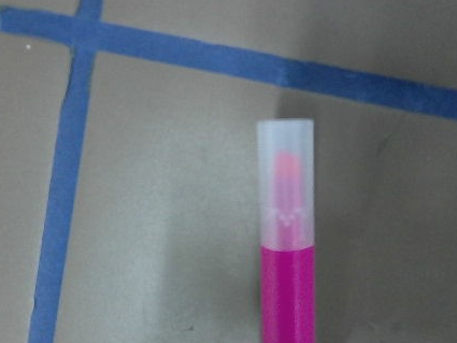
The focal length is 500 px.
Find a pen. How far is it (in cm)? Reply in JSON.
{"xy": [285, 140], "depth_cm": 14.5}
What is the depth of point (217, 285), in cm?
18.7
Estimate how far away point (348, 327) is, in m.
0.186
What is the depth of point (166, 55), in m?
0.176
